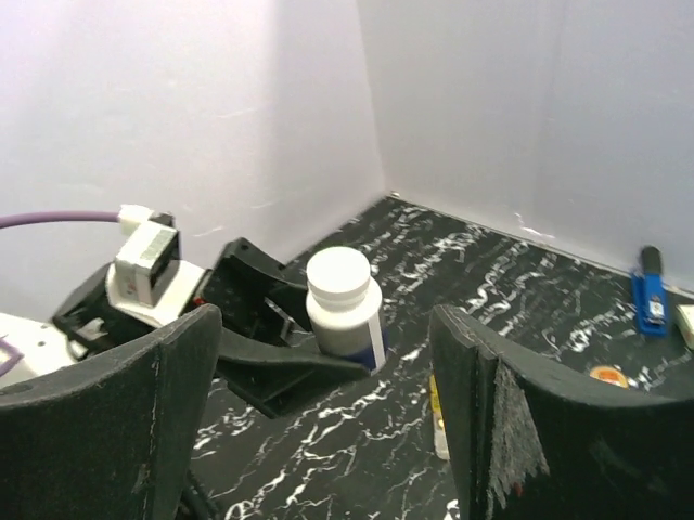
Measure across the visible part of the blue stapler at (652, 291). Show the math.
Actual size ≈ 4.7 cm
Opposite edges: (634, 294), (664, 290)
Size in the image = √((664 - 634)² + (294 - 290)²) = 30 px
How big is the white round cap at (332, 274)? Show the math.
Actual size ≈ 3.9 cm
Opposite edges: (307, 274), (370, 274)
Size in the image = 370 - 307 = 63 px
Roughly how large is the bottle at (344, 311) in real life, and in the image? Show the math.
Actual size ≈ 7.5 cm
Opposite edges: (337, 247), (350, 359)
Size in the image = √((350 - 337)² + (359 - 247)²) = 113 px
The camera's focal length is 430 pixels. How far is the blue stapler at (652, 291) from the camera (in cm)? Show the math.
Distance from the camera = focal length × actual size / size in the image = 430 × 4.7 / 30 = 67.4 cm
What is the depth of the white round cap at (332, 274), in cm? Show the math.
Distance from the camera = focal length × actual size / size in the image = 430 × 3.9 / 63 = 26.6 cm
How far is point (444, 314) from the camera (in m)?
0.131
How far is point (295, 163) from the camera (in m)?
0.903
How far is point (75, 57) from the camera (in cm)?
58.8
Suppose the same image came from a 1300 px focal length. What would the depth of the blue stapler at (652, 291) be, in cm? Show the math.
Distance from the camera = focal length × actual size / size in the image = 1300 × 4.7 / 30 = 203.7 cm
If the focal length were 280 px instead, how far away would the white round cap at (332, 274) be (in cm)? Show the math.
Distance from the camera = focal length × actual size / size in the image = 280 × 3.9 / 63 = 17.3 cm
